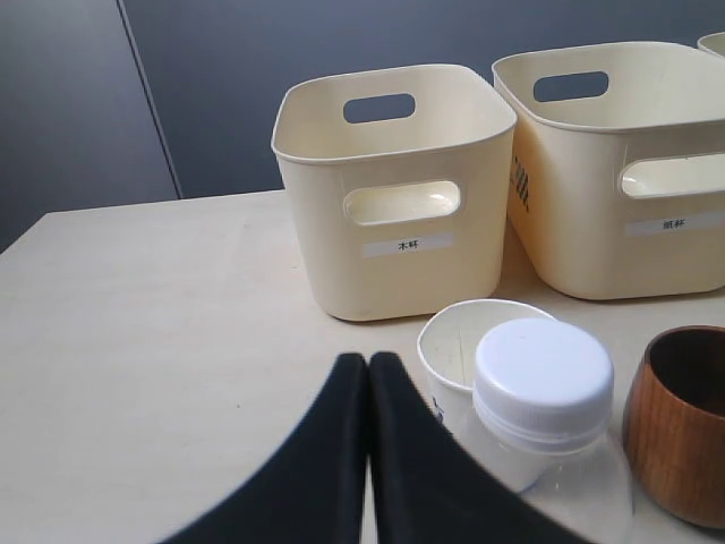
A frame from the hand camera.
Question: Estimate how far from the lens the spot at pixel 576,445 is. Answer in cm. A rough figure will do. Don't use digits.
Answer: Twenty-two centimetres.

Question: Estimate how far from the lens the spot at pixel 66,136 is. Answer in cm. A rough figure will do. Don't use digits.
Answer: One hundred three centimetres.

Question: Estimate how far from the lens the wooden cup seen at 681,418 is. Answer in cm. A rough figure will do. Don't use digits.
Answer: Twenty-six centimetres.

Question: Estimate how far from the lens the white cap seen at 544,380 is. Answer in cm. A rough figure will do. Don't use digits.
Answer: Twenty-two centimetres.

